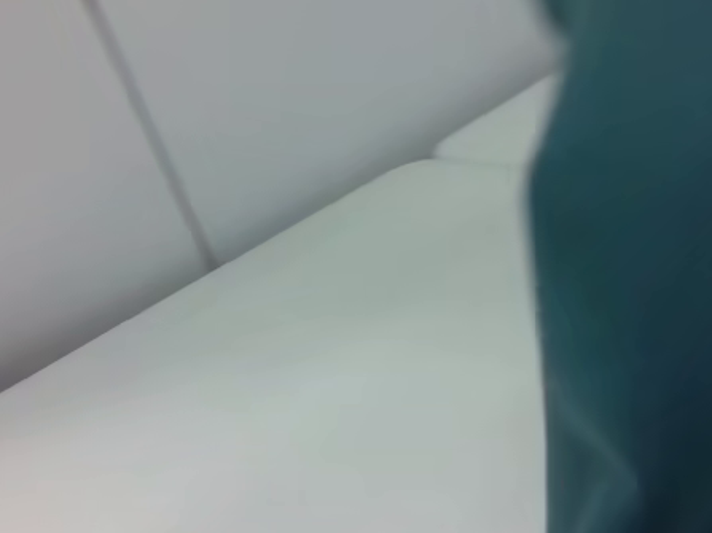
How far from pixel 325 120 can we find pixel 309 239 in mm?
112

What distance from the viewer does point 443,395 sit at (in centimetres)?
43.0

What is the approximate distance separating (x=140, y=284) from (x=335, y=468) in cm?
30.4

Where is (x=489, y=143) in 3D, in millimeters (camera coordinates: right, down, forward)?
(97, -89, 703)

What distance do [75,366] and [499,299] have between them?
26.8cm

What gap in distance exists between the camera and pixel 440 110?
77.1 cm

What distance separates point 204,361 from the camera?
538mm

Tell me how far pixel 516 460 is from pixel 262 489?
0.11m

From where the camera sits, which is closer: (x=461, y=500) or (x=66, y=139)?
(x=461, y=500)

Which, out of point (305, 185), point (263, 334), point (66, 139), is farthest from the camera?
point (305, 185)

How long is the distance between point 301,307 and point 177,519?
0.569 feet

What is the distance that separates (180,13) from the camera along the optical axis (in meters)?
0.64

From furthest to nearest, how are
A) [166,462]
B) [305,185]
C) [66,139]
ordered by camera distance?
[305,185] > [66,139] > [166,462]

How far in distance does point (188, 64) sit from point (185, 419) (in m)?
0.27

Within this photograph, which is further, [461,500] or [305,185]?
[305,185]

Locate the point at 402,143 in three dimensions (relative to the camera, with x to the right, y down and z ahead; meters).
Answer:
(0.036, -0.097, 0.758)

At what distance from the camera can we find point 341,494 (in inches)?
15.36

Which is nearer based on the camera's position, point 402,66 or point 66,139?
point 66,139

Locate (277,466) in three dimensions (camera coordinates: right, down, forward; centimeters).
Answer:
(-3.4, 8.8, 42.3)

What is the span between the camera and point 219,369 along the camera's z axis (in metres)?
0.52

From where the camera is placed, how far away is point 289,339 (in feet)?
1.73

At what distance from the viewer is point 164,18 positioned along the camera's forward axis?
638 mm

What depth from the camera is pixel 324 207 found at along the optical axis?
0.73m
